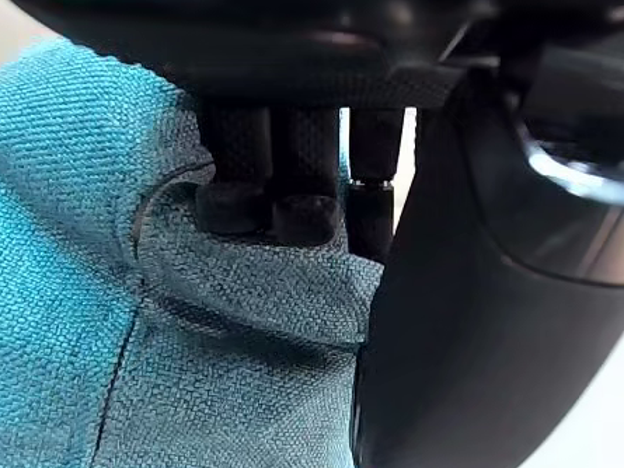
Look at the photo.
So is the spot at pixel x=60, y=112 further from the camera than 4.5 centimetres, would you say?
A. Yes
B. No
A.

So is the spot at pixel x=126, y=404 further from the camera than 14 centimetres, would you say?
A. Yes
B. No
B.

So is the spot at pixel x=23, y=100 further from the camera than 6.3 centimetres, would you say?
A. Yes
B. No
A.

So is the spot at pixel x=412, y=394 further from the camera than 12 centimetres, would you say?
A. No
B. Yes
A.

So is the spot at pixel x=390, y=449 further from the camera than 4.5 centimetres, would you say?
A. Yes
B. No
A.

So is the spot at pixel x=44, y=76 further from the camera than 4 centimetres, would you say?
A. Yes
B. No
A.

